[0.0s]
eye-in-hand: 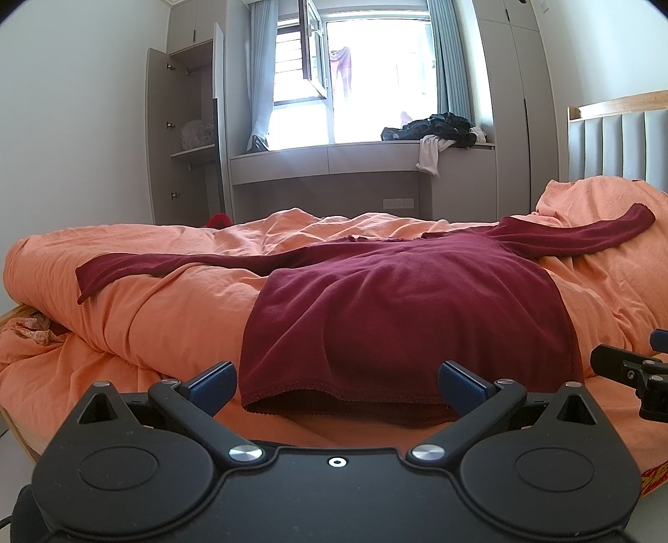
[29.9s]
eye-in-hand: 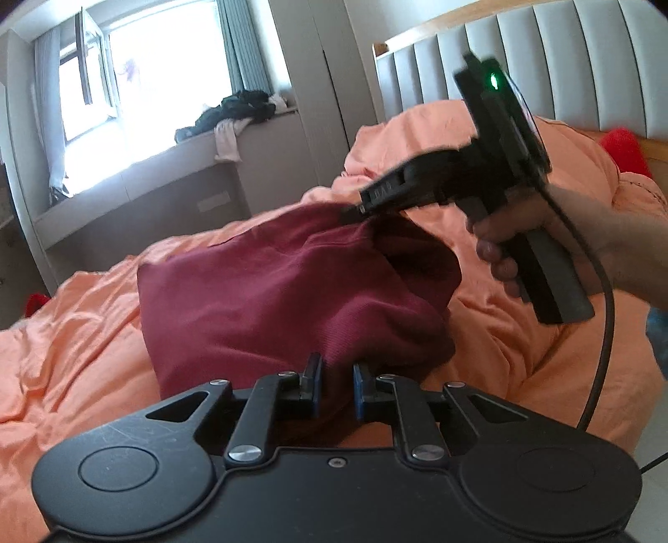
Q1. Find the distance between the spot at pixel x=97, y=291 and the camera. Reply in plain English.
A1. Depth: 51.8 cm.

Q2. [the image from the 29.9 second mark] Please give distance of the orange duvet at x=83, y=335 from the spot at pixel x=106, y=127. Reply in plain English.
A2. roughly 224.7 cm

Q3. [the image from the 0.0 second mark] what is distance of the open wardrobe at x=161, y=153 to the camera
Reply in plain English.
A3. About 184.9 cm.

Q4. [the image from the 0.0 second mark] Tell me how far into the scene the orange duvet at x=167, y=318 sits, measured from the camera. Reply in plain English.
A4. I'd say 34.8 cm.

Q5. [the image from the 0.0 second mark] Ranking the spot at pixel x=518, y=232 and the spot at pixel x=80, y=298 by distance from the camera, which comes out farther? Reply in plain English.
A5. the spot at pixel x=518, y=232

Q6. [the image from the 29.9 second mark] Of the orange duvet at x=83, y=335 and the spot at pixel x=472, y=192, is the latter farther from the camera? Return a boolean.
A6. false

